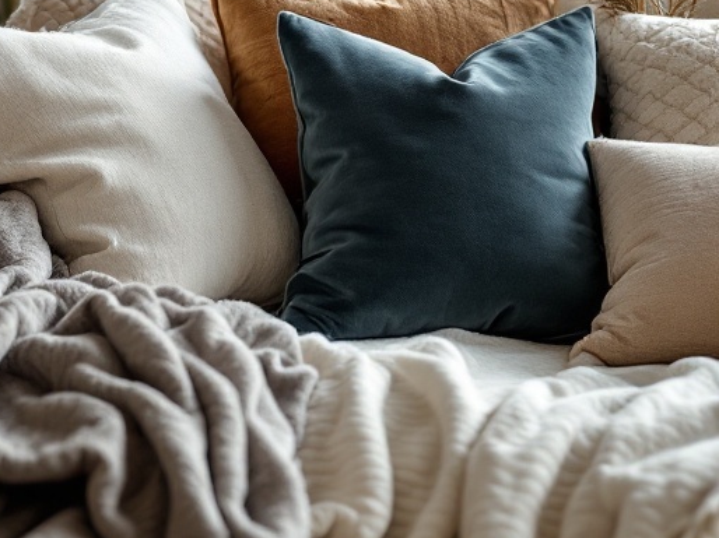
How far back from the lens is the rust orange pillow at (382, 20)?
2.96 metres
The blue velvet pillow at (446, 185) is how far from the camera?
2.70 metres
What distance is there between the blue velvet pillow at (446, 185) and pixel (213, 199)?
0.30 metres
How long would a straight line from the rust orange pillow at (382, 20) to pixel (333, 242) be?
0.37 metres
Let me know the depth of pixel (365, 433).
2.33 metres
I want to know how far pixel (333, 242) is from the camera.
2.73 metres
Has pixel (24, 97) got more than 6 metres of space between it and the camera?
no
